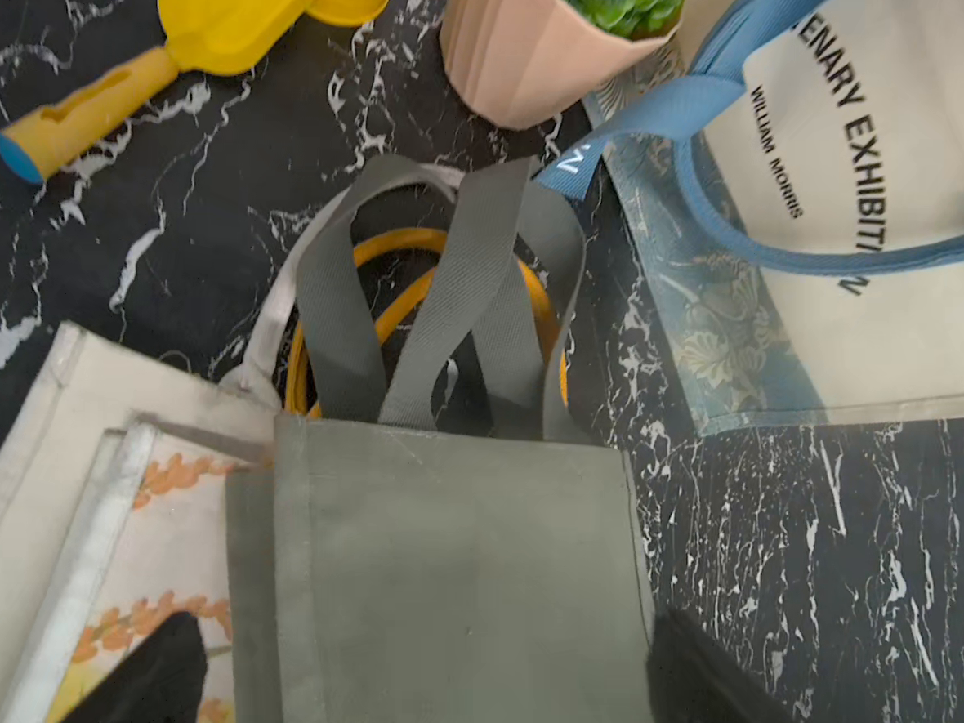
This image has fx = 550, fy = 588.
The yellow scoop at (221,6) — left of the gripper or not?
yep
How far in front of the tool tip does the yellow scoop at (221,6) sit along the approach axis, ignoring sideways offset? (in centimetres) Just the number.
31.2
